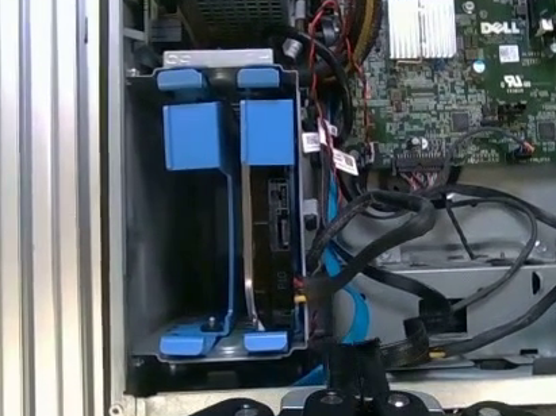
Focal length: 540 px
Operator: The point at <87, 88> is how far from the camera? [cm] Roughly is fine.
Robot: Roughly 37 centimetres.
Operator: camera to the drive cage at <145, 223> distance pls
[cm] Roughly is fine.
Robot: It's 24 centimetres away.
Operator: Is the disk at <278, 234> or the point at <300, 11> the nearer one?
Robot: The nearer one is the disk at <278, 234>.
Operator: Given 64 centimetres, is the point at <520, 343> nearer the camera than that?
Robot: yep
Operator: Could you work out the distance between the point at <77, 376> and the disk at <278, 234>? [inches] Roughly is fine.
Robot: Somewhere around 9 inches.
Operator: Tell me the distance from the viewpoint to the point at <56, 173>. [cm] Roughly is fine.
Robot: Estimated at 37 centimetres.
